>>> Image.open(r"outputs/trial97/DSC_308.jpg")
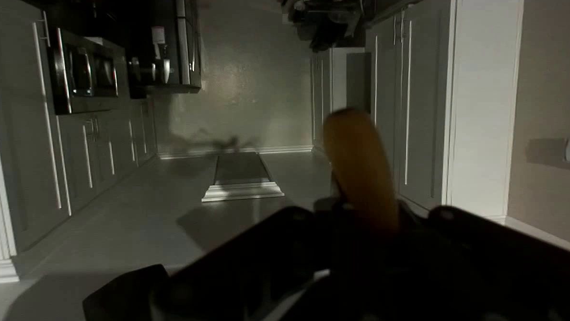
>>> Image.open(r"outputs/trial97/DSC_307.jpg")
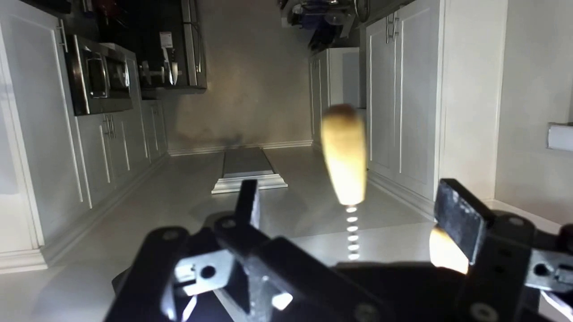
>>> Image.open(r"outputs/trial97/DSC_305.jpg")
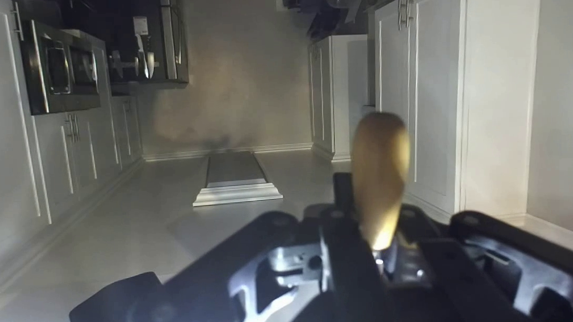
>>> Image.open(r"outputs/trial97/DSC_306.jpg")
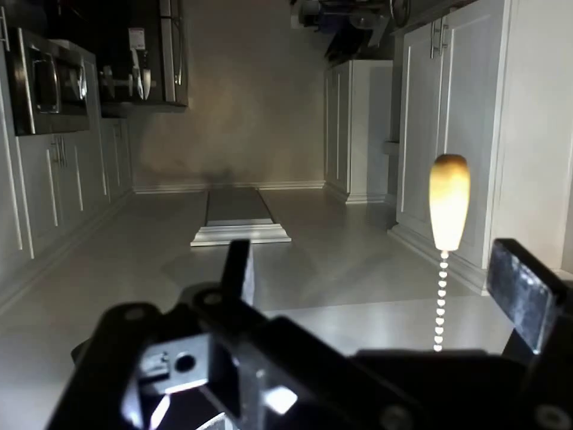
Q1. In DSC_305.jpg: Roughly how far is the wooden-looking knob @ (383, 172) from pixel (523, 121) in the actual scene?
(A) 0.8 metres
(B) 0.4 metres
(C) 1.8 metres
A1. (C) 1.8 metres

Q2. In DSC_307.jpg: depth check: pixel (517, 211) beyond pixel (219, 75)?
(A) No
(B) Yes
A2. (A) No

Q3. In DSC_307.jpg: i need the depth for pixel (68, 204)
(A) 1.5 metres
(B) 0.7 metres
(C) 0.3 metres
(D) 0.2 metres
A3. (A) 1.5 metres

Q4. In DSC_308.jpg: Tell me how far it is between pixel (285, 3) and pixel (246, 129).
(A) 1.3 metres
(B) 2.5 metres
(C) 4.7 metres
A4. (A) 1.3 metres

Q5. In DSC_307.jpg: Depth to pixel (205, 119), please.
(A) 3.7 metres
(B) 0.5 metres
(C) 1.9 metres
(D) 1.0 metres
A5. (A) 3.7 metres

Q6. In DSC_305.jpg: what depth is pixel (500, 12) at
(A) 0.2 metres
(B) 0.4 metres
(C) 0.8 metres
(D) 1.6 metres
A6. (D) 1.6 metres

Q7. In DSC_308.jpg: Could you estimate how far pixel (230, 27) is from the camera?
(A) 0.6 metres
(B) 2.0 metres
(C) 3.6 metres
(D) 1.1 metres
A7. (C) 3.6 metres

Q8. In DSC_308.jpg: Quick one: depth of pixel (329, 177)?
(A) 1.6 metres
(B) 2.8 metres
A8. (B) 2.8 metres

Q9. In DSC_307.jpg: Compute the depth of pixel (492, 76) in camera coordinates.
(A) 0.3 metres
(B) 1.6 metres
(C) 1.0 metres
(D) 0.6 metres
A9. (B) 1.6 metres

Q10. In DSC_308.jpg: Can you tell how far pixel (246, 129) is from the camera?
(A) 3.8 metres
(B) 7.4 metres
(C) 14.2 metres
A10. (A) 3.8 metres

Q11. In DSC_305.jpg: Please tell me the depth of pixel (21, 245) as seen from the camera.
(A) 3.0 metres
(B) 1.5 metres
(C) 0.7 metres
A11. (B) 1.5 metres

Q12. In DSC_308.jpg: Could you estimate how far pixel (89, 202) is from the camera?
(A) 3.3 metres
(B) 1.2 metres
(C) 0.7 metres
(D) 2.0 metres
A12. (D) 2.0 metres

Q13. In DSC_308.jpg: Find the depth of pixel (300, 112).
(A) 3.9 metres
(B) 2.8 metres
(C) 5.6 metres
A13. (A) 3.9 metres

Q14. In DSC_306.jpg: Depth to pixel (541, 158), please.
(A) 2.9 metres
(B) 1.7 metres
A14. (B) 1.7 metres

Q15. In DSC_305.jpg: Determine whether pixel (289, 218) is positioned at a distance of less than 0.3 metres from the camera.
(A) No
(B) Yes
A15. (B) Yes

